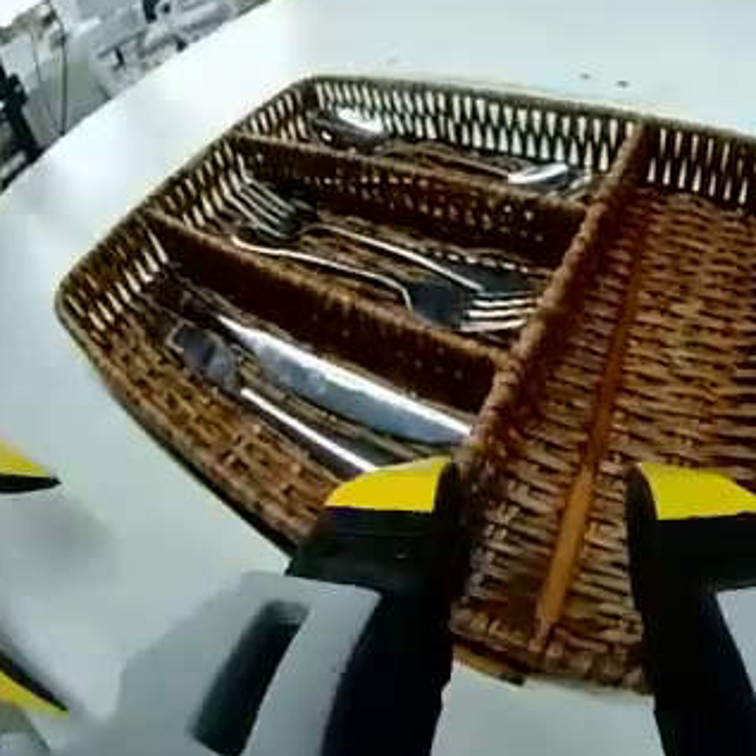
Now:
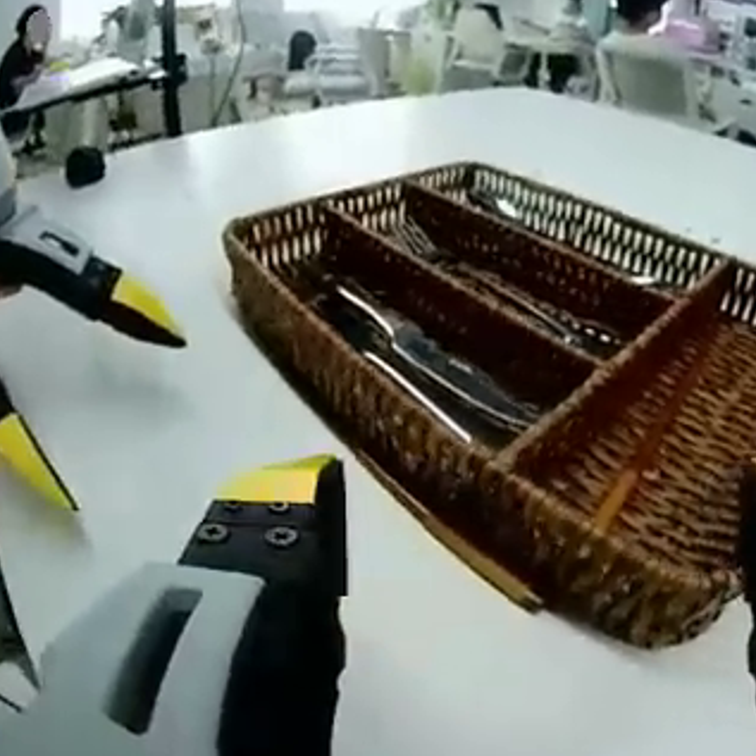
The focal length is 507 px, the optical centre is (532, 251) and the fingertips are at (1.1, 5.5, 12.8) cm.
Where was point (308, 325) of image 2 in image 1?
[164, 389]
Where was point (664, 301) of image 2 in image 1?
[572, 215]
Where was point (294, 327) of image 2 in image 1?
[152, 400]
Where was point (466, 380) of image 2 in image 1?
[353, 400]
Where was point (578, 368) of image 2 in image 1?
[475, 365]
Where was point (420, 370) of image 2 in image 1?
[302, 399]
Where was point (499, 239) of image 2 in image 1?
[353, 179]
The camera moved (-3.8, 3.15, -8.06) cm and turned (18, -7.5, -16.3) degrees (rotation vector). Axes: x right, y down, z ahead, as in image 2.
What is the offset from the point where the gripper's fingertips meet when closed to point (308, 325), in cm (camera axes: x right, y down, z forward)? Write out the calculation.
Match in image 1: (164, 389)
Lens distortion: too large to triangulate
Depth: about 22.5 cm
Right of the camera: about -10.7 cm
Down from the camera: about 3.6 cm
Offset = (right, down, depth) - fingertips = (-10.7, 3.6, 22.5) - (1.1, 5.5, 12.8) = (-11.8, -1.9, 9.7) cm
Between the fingers? no
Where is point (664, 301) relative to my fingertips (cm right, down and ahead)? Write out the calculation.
Match in image 1: (572, 215)
Lens distortion: small
With the camera's turn undone = (572, 215) rotated by (-18, 7.5, 16.3) degrees = (627, 399)
Shift in y = 399 - 301 = 98 px
Pixels from centre = 399 - 251 = 148 px
Depth = (focal length * move down - pixels from centre * move ahead) / shift = (507 * 3.15 - 148 * (-8.06)) / 98 = (1597.05 - (-1192.88)) / 98 = 2789.93 / 98 = 28.5 cm
Right of the camera: about 7.6 cm
Down from the camera: about 2.9 cm
Offset = (right, down, depth) - fingertips = (7.6, 2.9, 28.5) - (1.1, 5.5, 12.8) = (6.5, -2.6, 15.7) cm
Between the fingers? no
